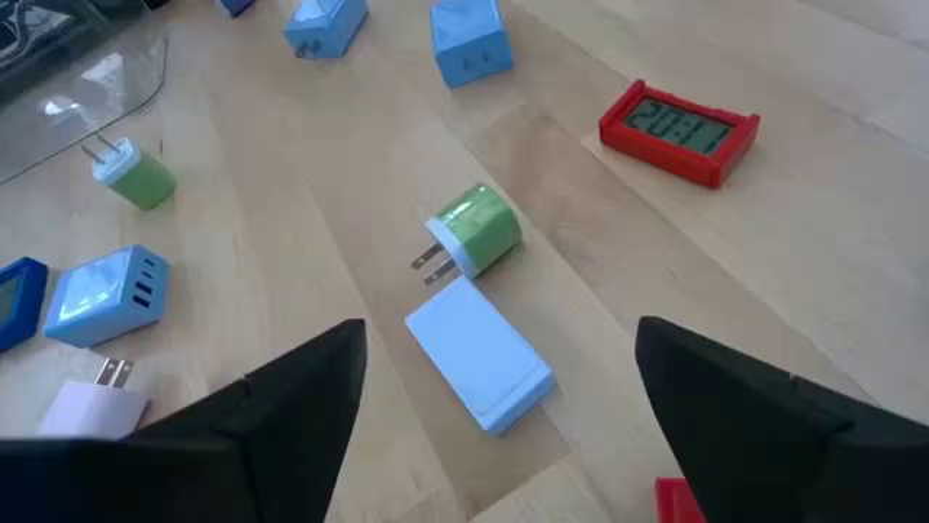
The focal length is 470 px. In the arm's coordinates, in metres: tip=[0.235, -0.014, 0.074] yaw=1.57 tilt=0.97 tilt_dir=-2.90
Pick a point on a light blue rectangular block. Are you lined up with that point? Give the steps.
Light blue rectangular block: pixel (498, 375)
Where the gripper would land, going straight down: (568, 425)
Gap right in the picture ≈ -0.023 m
Gap up in the picture ≈ 0.018 m
Picture right, in the arm's axes = (cos(yaw), sin(yaw)) = (cos(1.57), sin(1.57)) = (0.001, 1.000)
Picture up, in the arm's axes = (-sin(yaw), cos(yaw)) = (-1.000, 0.001)
Move = gap right * picture right + gap up * picture up = -0.023 * (0.001, 1.000) + 0.018 * (-1.000, 0.001) = (-0.018, -0.023) m
Goal = tip + move = (0.235, -0.014) + (-0.018, -0.023) = (0.217, -0.037) m
Distance to move = sqrt((-0.018)^2 + (-0.023)^2) = 0.029 m
Lined up (within 0.02 m)? 0.029 >= 0.02, so no
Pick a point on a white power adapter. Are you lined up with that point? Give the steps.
White power adapter: pixel (95, 411)
Where the gripper would land, going straight down: (568, 425)
Gap right in the picture ≈ -0.223 m
Gap up in the picture ≈ 0.016 m
Picture right, in the arm's axes = (cos(yaw), sin(yaw)) = (cos(1.57), sin(1.57)) = (0.001, 1.000)
Picture up, in the arm's axes = (-sin(yaw), cos(yaw)) = (-1.000, 0.001)
Move = gap right * picture right + gap up * picture up = -0.223 * (0.001, 1.000) + 0.016 * (-1.000, 0.001) = (-0.016, -0.223) m
Goal = tip + move = (0.235, -0.014) + (-0.016, -0.223) = (0.219, -0.237) m
Distance to move = sqrt((-0.016)^2 + (-0.223)^2) = 0.224 m
Lined up (within 0.02 m)? 0.224 >= 0.02, so no
